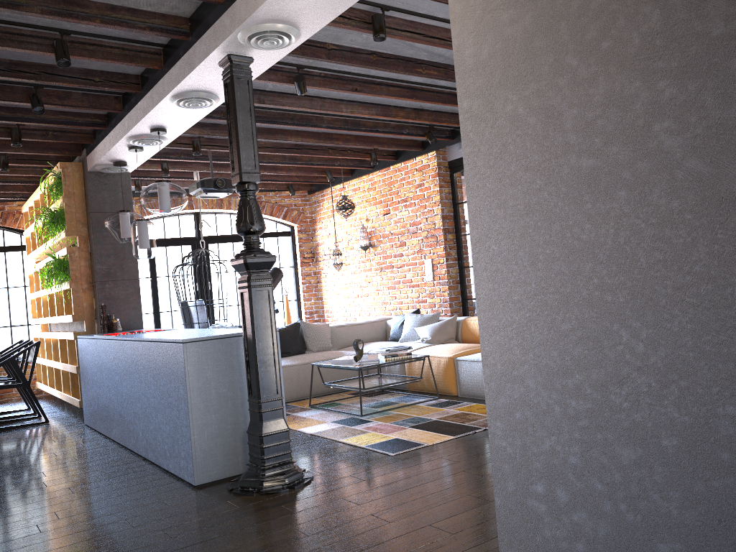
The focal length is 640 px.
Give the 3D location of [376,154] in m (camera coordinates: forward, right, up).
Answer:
(7.75, 0.10, 1.53)

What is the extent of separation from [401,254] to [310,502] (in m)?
5.14

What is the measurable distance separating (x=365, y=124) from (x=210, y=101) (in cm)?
230

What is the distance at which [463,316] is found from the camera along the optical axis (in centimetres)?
748

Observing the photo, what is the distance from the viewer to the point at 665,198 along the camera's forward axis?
4.83 feet

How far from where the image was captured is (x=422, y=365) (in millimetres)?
5586

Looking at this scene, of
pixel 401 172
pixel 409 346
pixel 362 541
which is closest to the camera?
pixel 362 541

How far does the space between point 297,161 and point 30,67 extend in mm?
3751

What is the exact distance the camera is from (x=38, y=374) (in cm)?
843

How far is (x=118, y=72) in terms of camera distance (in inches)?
179

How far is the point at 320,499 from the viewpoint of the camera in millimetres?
3189

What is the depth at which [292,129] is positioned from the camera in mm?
6487

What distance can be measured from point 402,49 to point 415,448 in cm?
278

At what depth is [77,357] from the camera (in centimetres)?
614

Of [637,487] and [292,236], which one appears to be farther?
[292,236]

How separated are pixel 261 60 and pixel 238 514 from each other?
2494 mm

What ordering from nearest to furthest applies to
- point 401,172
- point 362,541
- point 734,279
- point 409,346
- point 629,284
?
1. point 734,279
2. point 629,284
3. point 362,541
4. point 409,346
5. point 401,172

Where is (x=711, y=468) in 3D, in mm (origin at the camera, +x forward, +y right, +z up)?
(1424, 767, -422)

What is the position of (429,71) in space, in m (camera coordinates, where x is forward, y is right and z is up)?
(4.85, 0.47, 1.59)

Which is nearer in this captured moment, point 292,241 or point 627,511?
point 627,511

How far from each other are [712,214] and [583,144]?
1.24 feet

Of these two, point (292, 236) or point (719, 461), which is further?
point (292, 236)

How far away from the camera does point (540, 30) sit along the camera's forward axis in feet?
5.66
